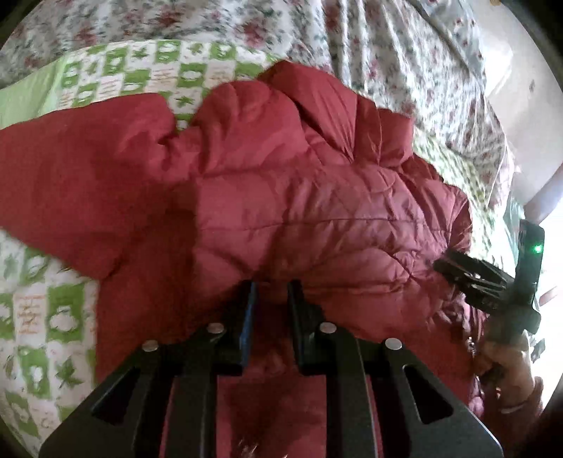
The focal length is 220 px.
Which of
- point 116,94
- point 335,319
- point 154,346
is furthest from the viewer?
point 116,94

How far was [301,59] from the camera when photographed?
27.1 centimetres

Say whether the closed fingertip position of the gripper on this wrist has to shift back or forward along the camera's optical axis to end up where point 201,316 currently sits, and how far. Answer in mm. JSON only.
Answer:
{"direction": "back", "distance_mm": 26}

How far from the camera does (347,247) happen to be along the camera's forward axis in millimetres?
136

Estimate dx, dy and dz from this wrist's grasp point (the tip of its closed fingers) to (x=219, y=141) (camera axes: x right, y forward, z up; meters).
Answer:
(-0.035, 0.007, 0.096)

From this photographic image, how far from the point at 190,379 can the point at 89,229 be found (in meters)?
0.113

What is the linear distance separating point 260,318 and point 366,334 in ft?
0.261

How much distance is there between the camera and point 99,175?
0.109 metres

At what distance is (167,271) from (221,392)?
0.078 meters

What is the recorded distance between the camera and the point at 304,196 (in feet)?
0.443

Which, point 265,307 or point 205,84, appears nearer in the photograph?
point 265,307

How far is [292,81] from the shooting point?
0.647 ft

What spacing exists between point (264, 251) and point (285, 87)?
18.3 centimetres

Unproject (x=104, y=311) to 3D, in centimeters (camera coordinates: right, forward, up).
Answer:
(-10.4, 9.9, -5.1)

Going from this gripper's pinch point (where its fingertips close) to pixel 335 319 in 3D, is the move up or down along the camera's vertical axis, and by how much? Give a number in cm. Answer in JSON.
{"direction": "down", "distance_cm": 2.0}

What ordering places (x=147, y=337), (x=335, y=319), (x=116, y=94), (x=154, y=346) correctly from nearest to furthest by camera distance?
1. (x=154, y=346)
2. (x=147, y=337)
3. (x=335, y=319)
4. (x=116, y=94)

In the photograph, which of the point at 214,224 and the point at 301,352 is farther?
the point at 214,224

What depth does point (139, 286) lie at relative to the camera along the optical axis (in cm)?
10.5

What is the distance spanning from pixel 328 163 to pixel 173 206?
16.3cm

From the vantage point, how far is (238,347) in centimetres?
7.0

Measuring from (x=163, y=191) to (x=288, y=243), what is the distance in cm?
8.0

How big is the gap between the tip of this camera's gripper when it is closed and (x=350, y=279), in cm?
5.3

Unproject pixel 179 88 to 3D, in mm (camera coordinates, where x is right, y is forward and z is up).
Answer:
(-122, 224, 187)

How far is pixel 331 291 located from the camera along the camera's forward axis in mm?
134

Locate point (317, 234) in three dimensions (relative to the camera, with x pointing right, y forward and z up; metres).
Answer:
(0.029, 0.131, -0.002)

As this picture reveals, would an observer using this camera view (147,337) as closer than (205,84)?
Yes

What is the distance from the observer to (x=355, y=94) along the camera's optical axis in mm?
254
